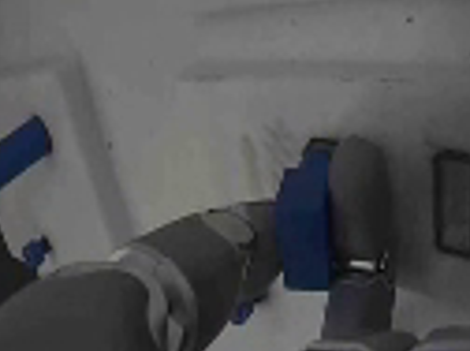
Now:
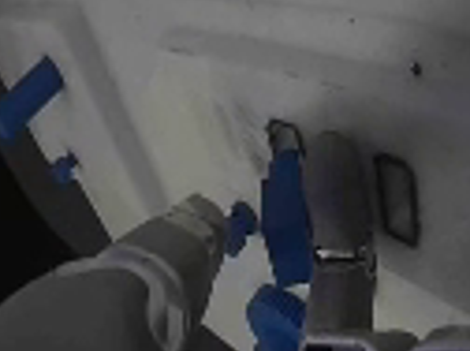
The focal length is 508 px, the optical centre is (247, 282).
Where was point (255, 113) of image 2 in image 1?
[292, 136]
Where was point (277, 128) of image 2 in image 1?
[315, 146]
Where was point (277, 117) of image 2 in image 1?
[319, 134]
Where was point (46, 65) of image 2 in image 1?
[33, 124]
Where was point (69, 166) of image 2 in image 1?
[40, 251]
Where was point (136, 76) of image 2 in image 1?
[137, 134]
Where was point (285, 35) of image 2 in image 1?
[330, 50]
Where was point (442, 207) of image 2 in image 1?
out of view
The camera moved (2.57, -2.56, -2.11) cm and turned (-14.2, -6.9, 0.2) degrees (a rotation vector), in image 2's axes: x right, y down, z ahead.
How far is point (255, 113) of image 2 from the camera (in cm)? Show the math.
Same point in image 1: (292, 136)
Lens distortion: too large to triangulate
Depth ≈ 14.6 cm
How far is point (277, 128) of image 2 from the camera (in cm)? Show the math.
Same point in image 1: (315, 146)
Lens distortion: too large to triangulate
Depth ≈ 14.1 cm
